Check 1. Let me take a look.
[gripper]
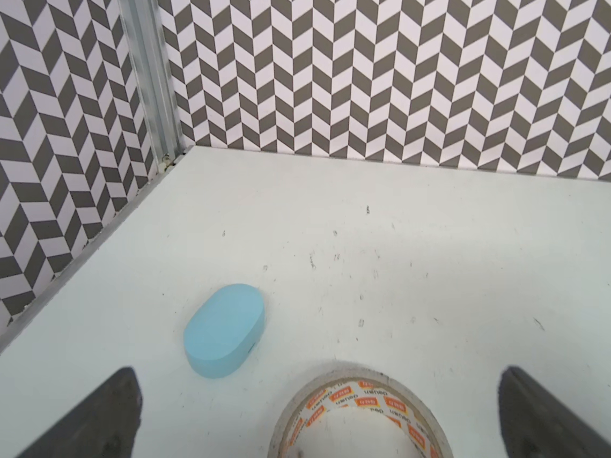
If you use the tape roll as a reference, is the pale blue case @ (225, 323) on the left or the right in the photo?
left
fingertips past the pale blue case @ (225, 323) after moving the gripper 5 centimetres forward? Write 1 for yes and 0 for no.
0
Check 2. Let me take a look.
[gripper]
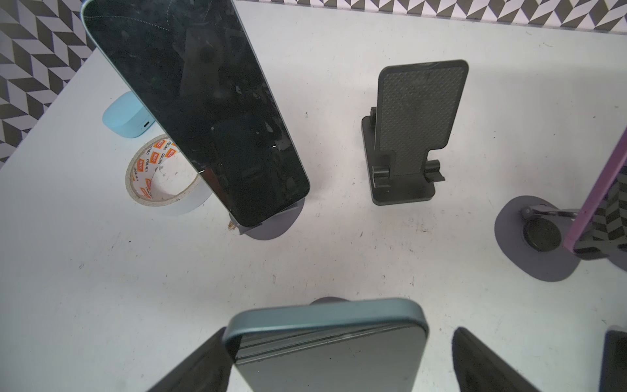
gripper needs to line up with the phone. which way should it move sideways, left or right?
left
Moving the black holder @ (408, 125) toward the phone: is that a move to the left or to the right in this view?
left
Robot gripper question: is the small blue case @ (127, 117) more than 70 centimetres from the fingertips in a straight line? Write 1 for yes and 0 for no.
0
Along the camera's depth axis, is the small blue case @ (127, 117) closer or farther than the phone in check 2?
farther
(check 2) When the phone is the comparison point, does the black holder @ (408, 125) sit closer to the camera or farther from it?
farther
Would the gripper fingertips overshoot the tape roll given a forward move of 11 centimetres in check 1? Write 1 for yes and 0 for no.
1
